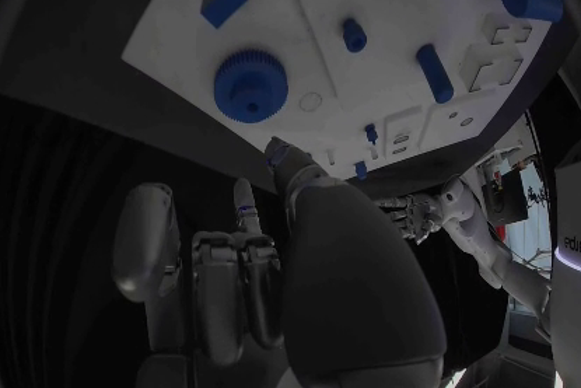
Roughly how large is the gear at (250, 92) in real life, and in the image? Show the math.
Real size: about 5.1 cm
Opposite edges: (250, 49), (250, 122)
Size in the image = 122 - 49 = 73 px
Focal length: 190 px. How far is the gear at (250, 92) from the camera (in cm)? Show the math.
Depth = focal length * real size / size in the image = 190 * 5.1 / 73 = 13.3 cm
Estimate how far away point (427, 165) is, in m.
0.41
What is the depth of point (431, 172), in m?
0.46
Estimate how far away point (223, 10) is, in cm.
6.7
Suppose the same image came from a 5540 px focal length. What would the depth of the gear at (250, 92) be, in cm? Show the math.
Depth = focal length * real size / size in the image = 5540 * 5.1 / 73 = 387.0 cm
